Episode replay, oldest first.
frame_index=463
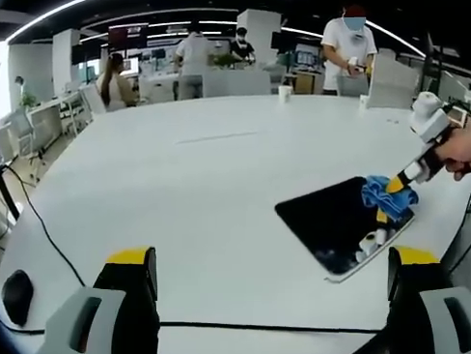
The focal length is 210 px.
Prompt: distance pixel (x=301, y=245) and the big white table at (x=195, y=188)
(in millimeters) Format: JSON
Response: {"answer_mm": 227}

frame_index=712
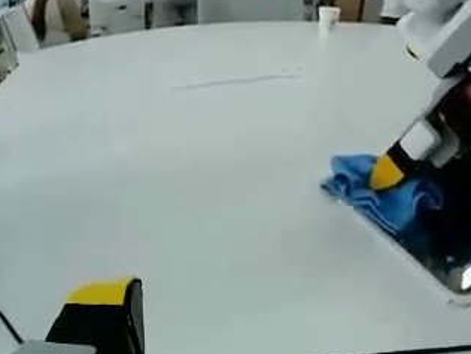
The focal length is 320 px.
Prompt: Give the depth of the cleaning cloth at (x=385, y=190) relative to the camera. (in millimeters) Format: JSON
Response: {"answer_mm": 266}

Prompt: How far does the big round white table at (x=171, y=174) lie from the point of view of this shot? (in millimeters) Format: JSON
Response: {"answer_mm": 359}

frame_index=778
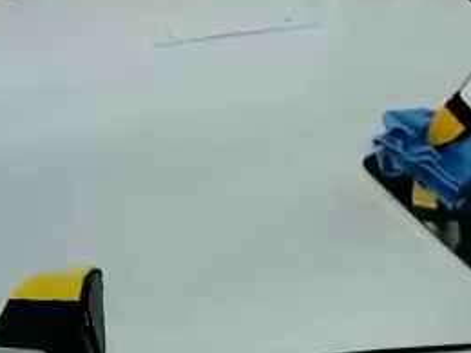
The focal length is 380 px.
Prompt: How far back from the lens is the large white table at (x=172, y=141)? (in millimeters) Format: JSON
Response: {"answer_mm": 369}

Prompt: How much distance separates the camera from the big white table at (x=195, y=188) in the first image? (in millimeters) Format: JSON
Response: {"answer_mm": 397}

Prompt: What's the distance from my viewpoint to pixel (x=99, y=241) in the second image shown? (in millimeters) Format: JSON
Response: {"answer_mm": 279}

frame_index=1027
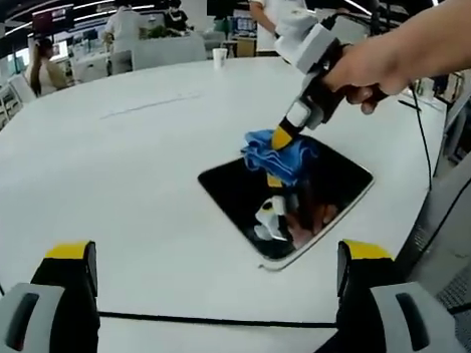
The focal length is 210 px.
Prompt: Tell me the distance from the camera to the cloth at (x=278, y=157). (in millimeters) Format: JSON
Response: {"answer_mm": 298}

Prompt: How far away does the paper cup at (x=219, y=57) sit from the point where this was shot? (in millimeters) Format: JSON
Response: {"answer_mm": 953}

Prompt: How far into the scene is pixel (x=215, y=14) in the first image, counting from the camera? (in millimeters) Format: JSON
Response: {"answer_mm": 4404}

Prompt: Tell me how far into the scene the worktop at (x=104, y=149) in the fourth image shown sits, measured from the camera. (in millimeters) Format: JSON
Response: {"answer_mm": 353}

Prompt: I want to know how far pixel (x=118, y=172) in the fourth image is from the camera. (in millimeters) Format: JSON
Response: {"answer_mm": 300}

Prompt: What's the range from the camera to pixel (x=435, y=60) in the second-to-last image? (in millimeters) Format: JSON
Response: {"answer_mm": 493}

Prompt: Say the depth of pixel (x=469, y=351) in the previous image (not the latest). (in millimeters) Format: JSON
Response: {"answer_mm": 184}

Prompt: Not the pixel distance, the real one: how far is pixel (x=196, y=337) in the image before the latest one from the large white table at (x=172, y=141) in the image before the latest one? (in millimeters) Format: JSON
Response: {"answer_mm": 201}

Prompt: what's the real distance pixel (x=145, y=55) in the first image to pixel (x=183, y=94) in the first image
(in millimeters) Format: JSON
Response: {"answer_mm": 3664}

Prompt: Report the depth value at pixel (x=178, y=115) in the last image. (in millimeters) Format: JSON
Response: {"answer_mm": 474}

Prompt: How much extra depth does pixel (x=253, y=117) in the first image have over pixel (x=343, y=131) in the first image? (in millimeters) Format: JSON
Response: {"answer_mm": 146}

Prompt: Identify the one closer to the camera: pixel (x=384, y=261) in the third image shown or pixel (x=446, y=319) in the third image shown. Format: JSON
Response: {"answer": "pixel (x=446, y=319) in the third image shown"}

